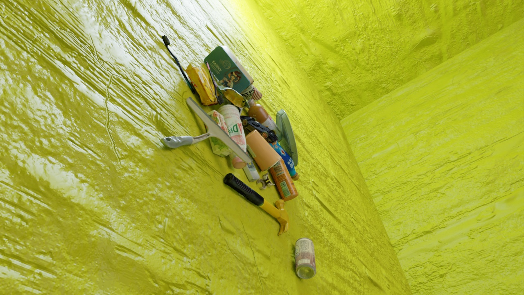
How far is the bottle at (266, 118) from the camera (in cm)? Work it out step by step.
Opposite edges: (248, 100), (281, 138)
Physical size ~ 18.7 cm
Apparent size = sqrt((281 - 248)**2 + (138 - 100)**2) = 50 px
Focal length ~ 380 px
Distance = focal length * physical size / apparent size = 380 * 18.7 / 50 = 142.1 cm
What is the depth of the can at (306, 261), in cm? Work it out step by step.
Opposite edges: (304, 237), (306, 279)
Physical size ~ 12.2 cm
Apparent size = sqrt((306 - 304)**2 + (279 - 237)**2) = 42 px
Distance = focal length * physical size / apparent size = 380 * 12.2 / 42 = 110.4 cm
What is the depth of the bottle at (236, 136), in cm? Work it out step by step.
Opposite edges: (227, 104), (243, 167)
Physical size ~ 18.7 cm
Apparent size = sqrt((243 - 227)**2 + (167 - 104)**2) = 65 px
Distance = focal length * physical size / apparent size = 380 * 18.7 / 65 = 109.3 cm
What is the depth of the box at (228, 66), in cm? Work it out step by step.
Opposite edges: (212, 50), (243, 90)
Physical size ~ 17.3 cm
Apparent size = sqrt((243 - 212)**2 + (90 - 50)**2) = 51 px
Distance = focal length * physical size / apparent size = 380 * 17.3 / 51 = 128.9 cm
